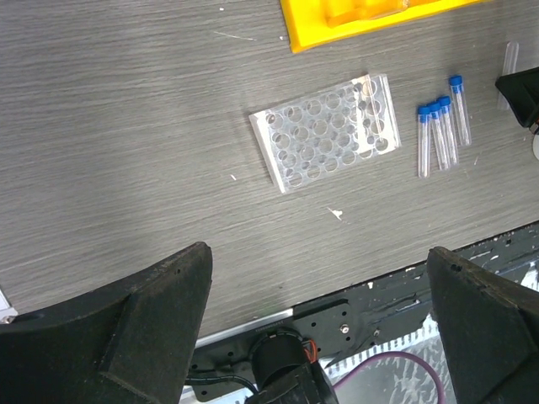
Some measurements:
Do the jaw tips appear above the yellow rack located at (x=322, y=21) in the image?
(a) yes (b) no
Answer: (b) no
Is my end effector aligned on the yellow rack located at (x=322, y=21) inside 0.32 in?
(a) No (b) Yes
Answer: (a) No
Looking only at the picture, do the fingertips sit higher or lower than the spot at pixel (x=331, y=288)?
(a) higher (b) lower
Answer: (a) higher
